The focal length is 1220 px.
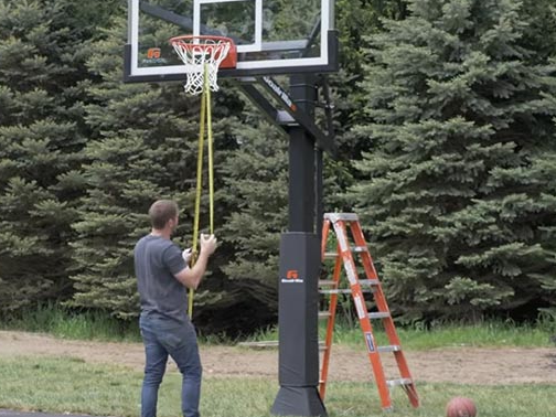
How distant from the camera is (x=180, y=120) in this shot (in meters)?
23.7

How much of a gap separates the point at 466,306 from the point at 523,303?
1.19m

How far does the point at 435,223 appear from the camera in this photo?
862 inches

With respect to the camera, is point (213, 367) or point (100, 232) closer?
point (213, 367)

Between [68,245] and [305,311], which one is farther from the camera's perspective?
[68,245]

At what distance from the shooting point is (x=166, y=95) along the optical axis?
948 inches

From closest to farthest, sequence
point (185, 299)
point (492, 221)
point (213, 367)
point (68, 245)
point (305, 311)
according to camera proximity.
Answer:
point (185, 299)
point (305, 311)
point (213, 367)
point (492, 221)
point (68, 245)

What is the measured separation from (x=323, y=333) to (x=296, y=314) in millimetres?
9172

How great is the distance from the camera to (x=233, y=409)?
11706 millimetres

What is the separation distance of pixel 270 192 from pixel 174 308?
13159 millimetres

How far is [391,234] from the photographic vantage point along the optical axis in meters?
22.3

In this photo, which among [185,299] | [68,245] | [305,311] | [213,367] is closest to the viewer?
[185,299]

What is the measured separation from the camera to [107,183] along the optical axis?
2408 cm

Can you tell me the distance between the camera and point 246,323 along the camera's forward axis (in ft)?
83.1

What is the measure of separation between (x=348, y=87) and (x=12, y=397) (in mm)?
13779

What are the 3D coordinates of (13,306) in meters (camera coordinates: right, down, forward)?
(-5.50, 2.03, 25.19)

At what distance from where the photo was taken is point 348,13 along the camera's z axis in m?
25.5

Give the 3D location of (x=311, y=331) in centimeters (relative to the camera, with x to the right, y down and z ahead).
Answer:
(31, 115, 1146)

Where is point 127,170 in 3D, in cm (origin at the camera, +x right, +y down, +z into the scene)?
(-297, -75, 2403)

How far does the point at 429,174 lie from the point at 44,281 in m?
8.70

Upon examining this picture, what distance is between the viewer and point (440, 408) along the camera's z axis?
1231cm

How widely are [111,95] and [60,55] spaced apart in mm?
2484

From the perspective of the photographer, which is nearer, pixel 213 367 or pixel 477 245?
pixel 213 367
